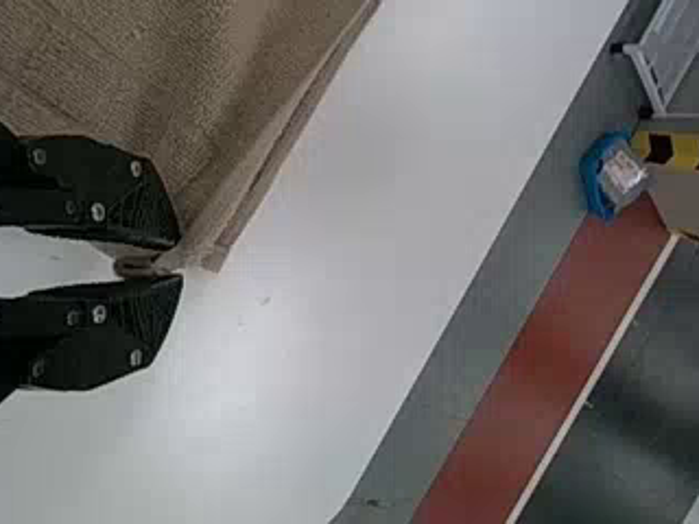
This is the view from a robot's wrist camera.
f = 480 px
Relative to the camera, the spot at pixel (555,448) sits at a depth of 8.3 ft.
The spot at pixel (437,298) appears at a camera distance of 1.2 ft.
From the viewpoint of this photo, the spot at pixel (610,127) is 6.2 ft away.
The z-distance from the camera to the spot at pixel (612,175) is 5.9 ft.
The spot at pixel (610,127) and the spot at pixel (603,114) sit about 0.3 ft from each other.
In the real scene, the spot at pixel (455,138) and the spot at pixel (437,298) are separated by 0.4 ft, point to point.
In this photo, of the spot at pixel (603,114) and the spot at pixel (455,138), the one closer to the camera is the spot at pixel (455,138).
